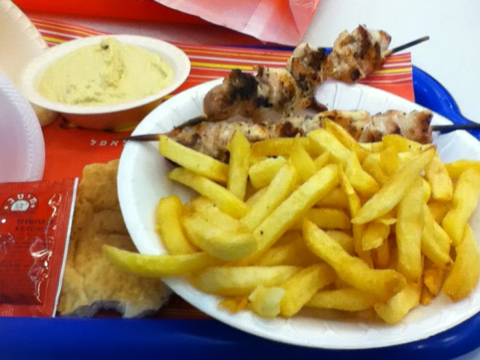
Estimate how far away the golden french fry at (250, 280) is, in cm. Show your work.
Edges: (192, 280), (288, 278)
Physical span: about 4.6 cm
Span in pixels = sqrt((288 - 192)^2 + (280 - 278)^2) = 96 px
Focal length: about 540 px
Distance = focal length * physical span / span in pixels = 540 * 4.6 / 96 = 25.9 cm
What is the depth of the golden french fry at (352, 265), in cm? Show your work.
Edges: (301, 228), (404, 287)
Physical span: about 5.5 cm
Span in pixels = sqrt((404 - 301)^2 + (287 - 228)^2) = 119 px
Distance = focal length * physical span / span in pixels = 540 * 5.5 / 119 = 25.0 cm
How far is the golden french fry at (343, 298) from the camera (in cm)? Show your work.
Edges: (306, 304), (373, 304)
Physical span: about 3.2 cm
Span in pixels = 373 - 306 = 67 px
Distance = focal length * physical span / span in pixels = 540 * 3.2 / 67 = 25.8 cm
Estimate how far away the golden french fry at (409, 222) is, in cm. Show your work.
Edges: (417, 177), (414, 279)
Physical span: about 4.9 cm
Span in pixels = sqrt((417 - 414)^2 + (279 - 177)^2) = 102 px
Distance = focal length * physical span / span in pixels = 540 * 4.9 / 102 = 25.9 cm
